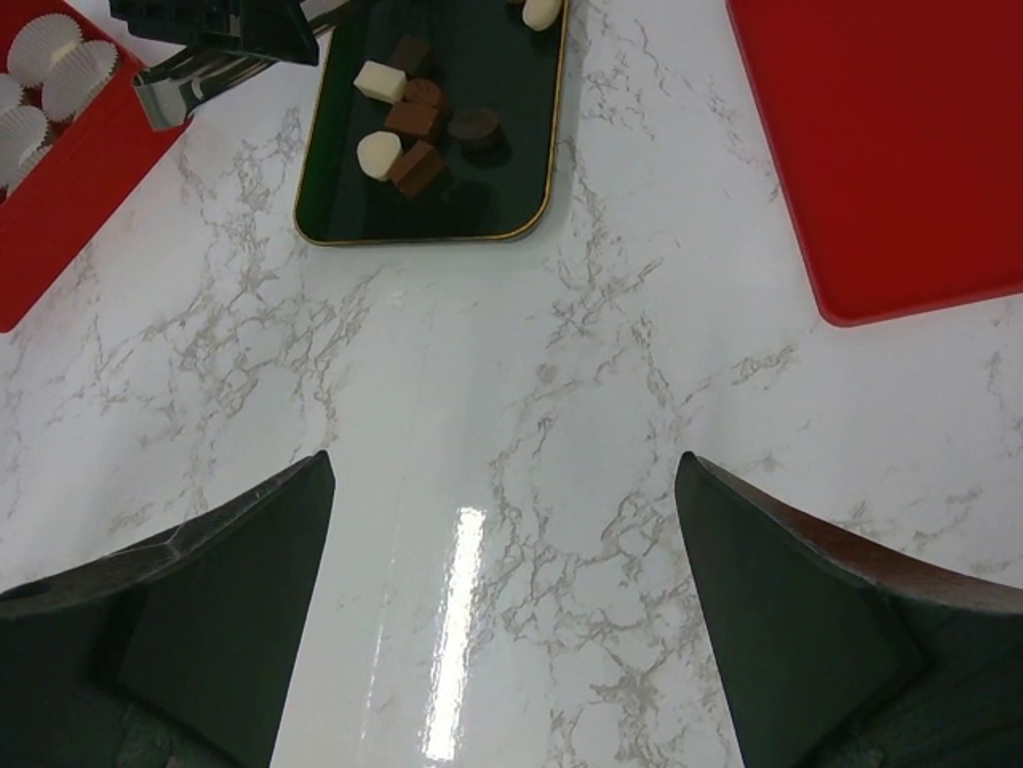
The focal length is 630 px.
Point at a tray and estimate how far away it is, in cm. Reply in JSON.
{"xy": [499, 64], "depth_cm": 44.4}
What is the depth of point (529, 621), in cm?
34.5
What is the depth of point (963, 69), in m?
0.357
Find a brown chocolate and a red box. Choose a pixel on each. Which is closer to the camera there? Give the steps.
Brown chocolate: at (421, 167), depth ≈ 41.7 cm
Red box: at (101, 156), depth ≈ 47.8 cm
Compare the depths: 41.7 < 47.8
Closer: brown chocolate
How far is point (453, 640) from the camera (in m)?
0.353
